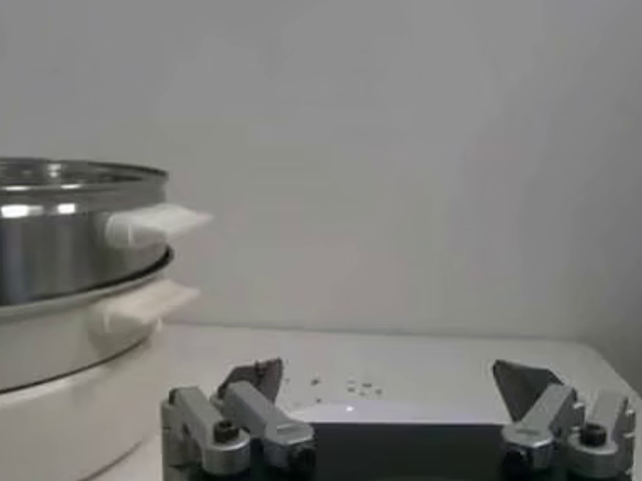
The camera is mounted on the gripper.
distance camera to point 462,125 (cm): 67
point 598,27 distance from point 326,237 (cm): 42
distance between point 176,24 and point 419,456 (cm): 66
